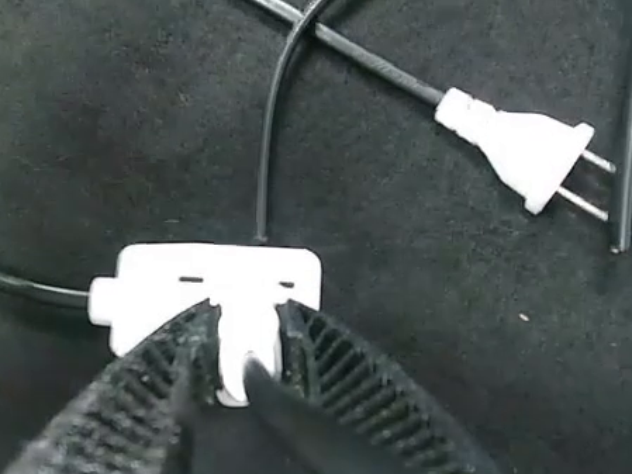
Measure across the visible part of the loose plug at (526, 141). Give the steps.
True size ≈ 2.1 cm
Edge pixels: (514, 190), (534, 113)
Size in pixels = √((534 − 514)² + (190 − 113)²) = 80 px
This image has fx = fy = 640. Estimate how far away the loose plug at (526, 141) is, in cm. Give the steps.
Depth = focal length × true size ÷ size in pixels = 640 × 2.1 ÷ 80 = 16.8 cm
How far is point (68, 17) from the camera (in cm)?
19.1
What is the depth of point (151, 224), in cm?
17.8
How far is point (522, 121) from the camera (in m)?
0.171
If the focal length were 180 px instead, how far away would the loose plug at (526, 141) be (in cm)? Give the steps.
Depth = focal length × true size ÷ size in pixels = 180 × 2.1 ÷ 80 = 4.7 cm
